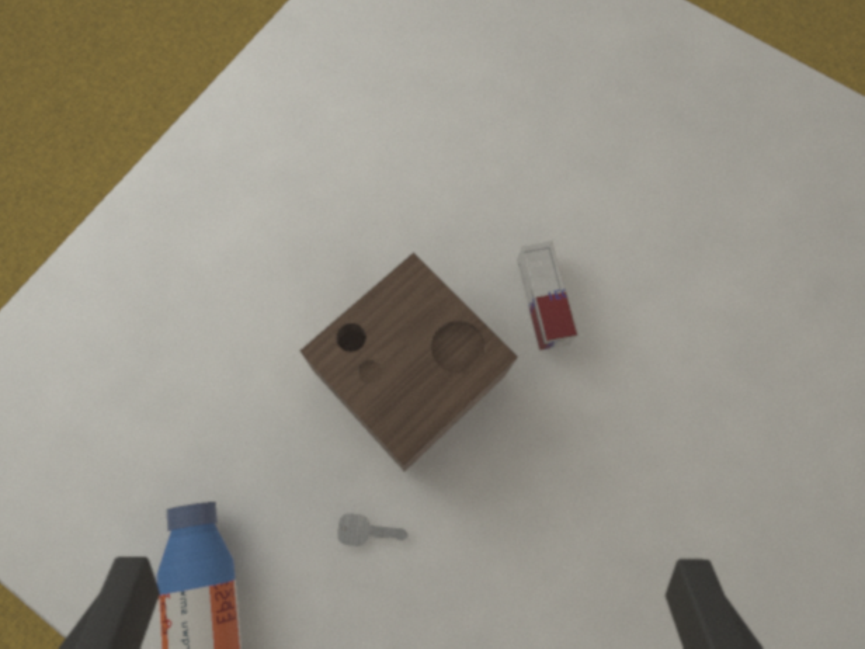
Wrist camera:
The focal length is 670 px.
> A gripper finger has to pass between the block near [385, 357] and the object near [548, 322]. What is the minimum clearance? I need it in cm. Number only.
3
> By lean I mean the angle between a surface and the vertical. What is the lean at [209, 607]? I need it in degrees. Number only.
57
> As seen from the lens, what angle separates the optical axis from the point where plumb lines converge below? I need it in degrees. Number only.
16
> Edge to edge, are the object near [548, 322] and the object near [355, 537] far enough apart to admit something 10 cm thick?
Yes
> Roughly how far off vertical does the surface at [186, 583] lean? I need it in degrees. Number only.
89
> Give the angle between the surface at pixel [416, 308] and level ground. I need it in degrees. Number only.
0
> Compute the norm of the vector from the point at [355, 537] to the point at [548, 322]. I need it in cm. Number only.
19
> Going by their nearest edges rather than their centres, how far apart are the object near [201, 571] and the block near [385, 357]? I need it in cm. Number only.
10
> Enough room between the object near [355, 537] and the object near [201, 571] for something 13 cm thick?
No
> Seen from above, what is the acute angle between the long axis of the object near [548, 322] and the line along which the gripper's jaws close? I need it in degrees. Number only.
79
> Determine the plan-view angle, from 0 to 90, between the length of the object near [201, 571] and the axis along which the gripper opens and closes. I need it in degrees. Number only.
80
